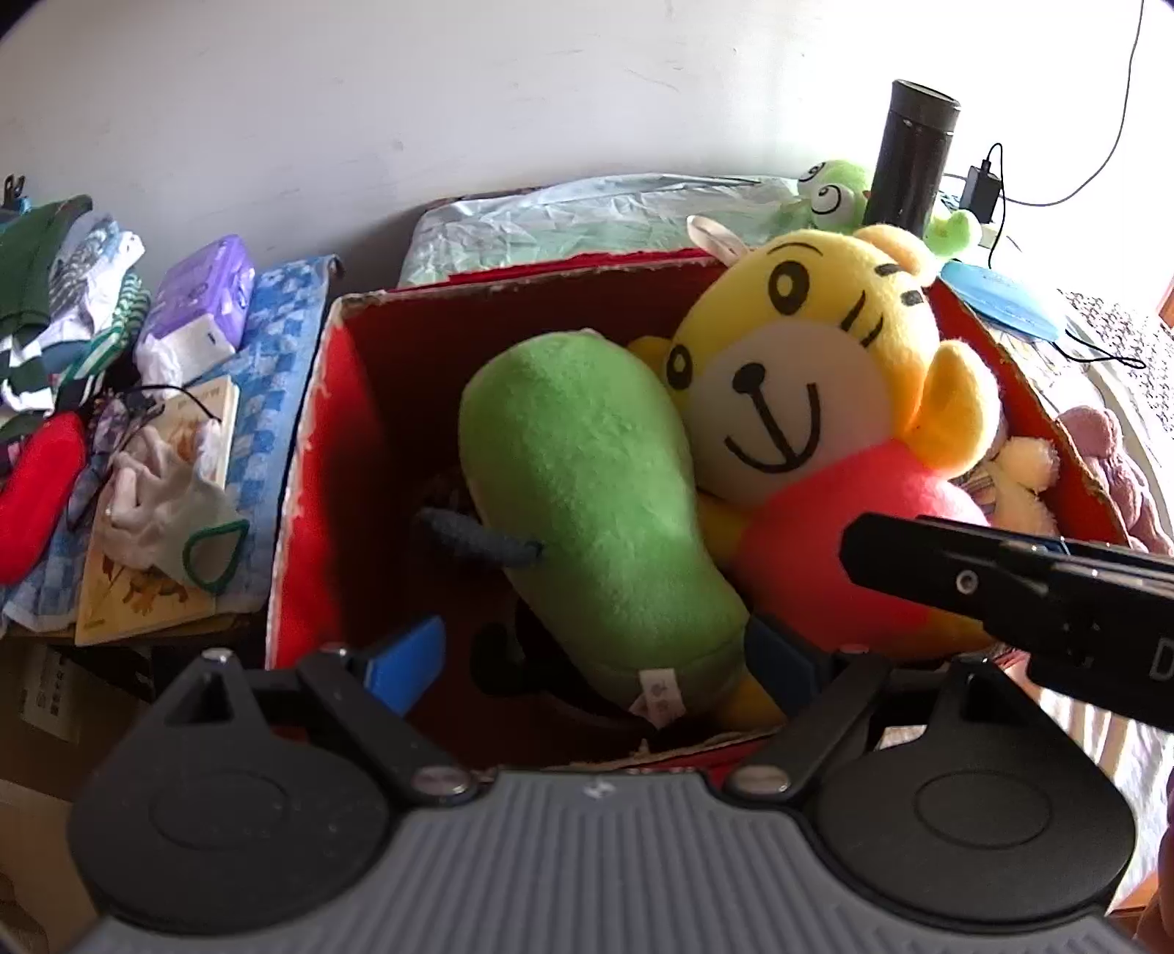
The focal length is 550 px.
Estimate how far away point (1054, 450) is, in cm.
16.6
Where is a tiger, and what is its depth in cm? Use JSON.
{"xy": [815, 382], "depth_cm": 16.0}
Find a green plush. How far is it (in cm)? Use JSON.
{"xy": [588, 500], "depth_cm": 14.9}
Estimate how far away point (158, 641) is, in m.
0.255
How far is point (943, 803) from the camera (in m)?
0.049
